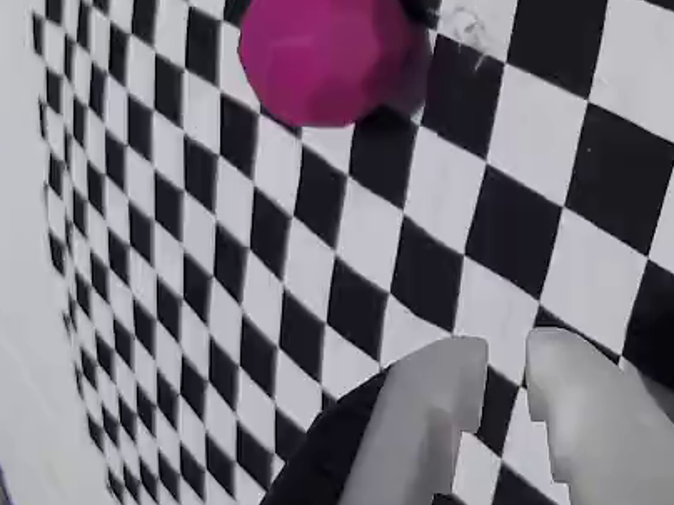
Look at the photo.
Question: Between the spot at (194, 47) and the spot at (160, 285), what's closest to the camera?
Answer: The spot at (194, 47)

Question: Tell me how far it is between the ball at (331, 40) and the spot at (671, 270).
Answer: 2.9 inches

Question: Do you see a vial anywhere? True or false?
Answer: False

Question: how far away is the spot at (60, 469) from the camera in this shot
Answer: 20.8 inches

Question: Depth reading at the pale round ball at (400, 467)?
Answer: I'd need a view that shows the pale round ball, and this one doesn't.

